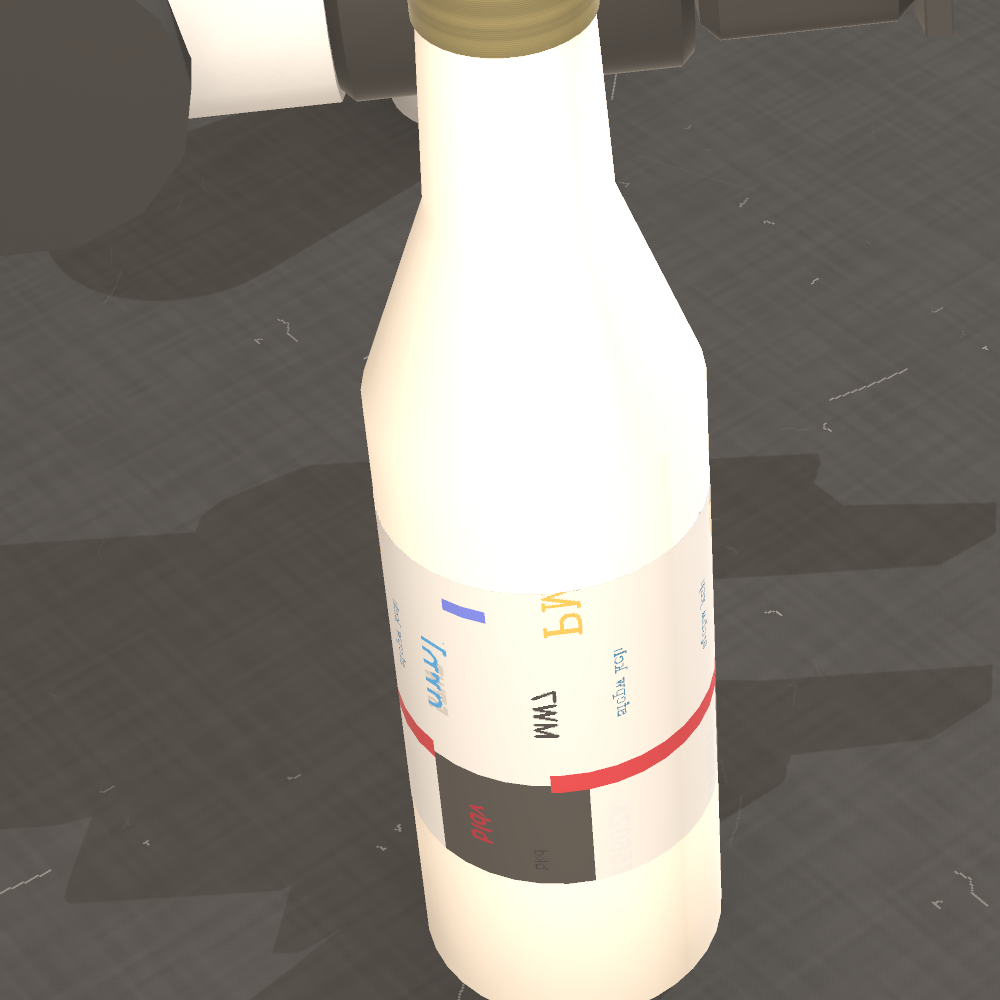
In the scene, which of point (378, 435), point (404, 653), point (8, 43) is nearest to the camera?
point (378, 435)

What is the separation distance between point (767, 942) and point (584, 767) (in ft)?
0.26

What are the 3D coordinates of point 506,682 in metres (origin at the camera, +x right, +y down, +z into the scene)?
(0.001, 0.032, 0.535)

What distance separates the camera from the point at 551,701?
537 millimetres

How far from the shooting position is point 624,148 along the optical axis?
2.666 feet

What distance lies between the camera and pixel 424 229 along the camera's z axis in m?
0.50

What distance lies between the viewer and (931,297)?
757 millimetres

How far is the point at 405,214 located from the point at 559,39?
0.33 metres

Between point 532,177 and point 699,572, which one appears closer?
point 532,177

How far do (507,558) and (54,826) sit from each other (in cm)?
17.1

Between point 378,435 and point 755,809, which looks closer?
point 378,435

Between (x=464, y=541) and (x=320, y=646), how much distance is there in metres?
0.17

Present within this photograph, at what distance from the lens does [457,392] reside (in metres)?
0.50

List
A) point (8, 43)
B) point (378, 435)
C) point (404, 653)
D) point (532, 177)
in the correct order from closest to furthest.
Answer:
1. point (532, 177)
2. point (378, 435)
3. point (404, 653)
4. point (8, 43)

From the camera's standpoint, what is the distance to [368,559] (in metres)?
0.70

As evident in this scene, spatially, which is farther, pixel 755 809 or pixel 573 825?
pixel 755 809

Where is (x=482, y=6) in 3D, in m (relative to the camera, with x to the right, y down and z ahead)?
(-0.003, -0.074, 0.459)

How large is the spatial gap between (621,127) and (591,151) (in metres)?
0.34

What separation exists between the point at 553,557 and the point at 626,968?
0.365ft

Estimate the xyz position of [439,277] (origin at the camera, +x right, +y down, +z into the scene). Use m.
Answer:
(-0.010, -0.036, 0.496)

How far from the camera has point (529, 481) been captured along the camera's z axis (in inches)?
19.82

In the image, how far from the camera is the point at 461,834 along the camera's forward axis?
57.0 centimetres

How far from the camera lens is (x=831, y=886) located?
0.62m
